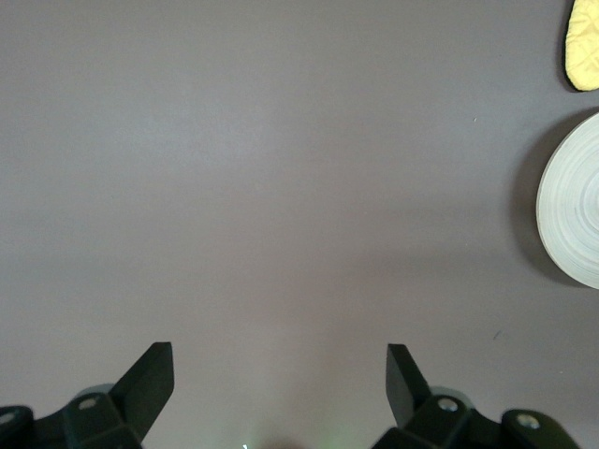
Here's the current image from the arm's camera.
**How far is it from pixel 304,249 over to pixel 374,310? Report lengths in centimeters. Number only.**
16.7

**Find the distance between pixel 365,145 and pixel 319,137. Report lengths in centimeters. Number only.**
7.7

**Could you work out the distance between pixel 247,384 and pixel 505,128? Report lengths in centimeters. Number only.**
64.0

**What depth does the camera see pixel 374,310 at? Report lengths in centimeters. Number only.**
64.7

**distance camera pixel 319,137
Report lengths in centimeters. Number only.**
60.0

**At what distance from the camera does pixel 201,242 appear? Report lengths in centimeters. Number only.**
64.0

**From where this photo was taken, how far away is pixel 505,128? Report lengths in centimeters. Number only.**
58.5

**What's the camera depth reading for pixel 365,145? Report lengths in centimeters. Number only.**
59.9

